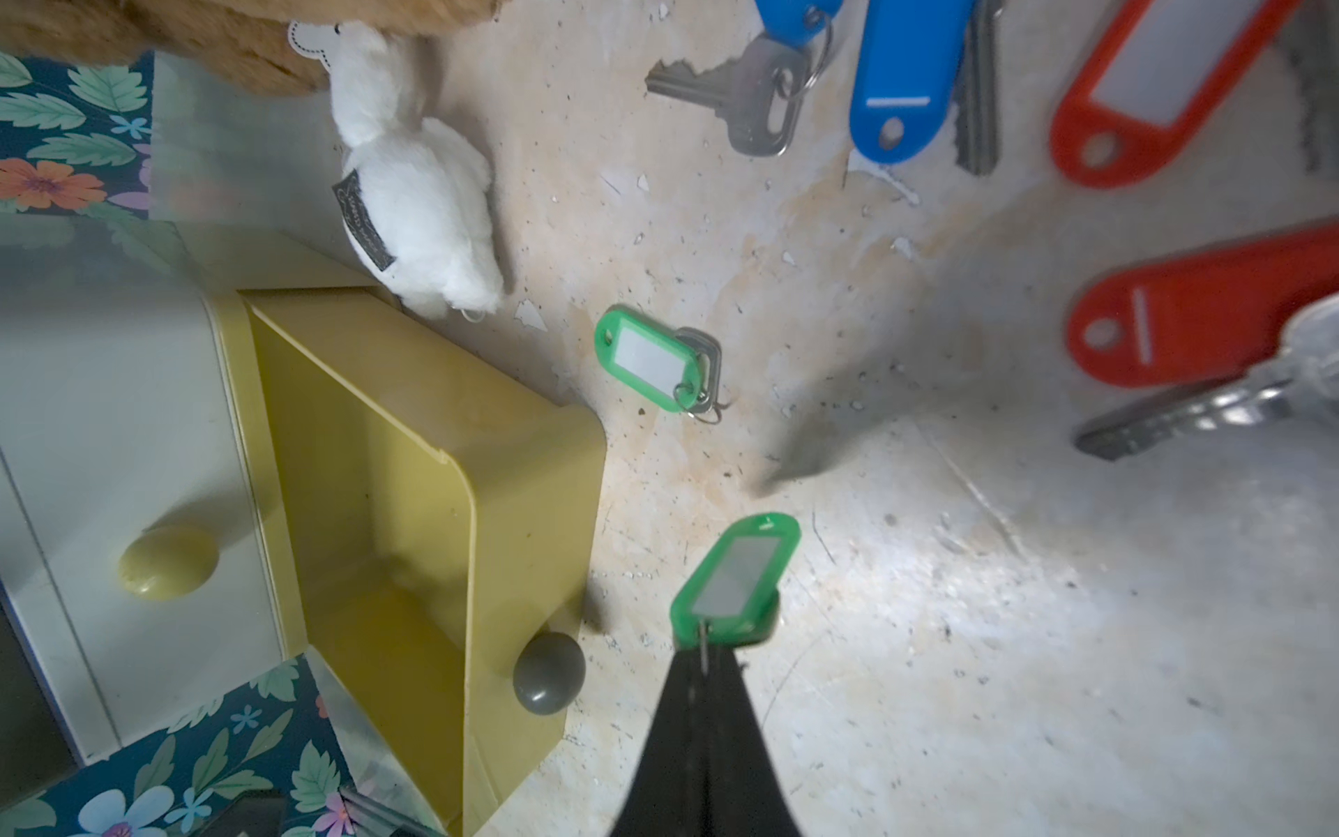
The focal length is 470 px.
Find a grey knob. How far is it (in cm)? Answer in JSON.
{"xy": [548, 674], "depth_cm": 18.5}
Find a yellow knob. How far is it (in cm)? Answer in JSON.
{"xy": [168, 562], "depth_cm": 19.2}
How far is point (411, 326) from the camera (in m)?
0.23
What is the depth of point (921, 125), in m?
0.10
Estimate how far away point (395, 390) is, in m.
0.17
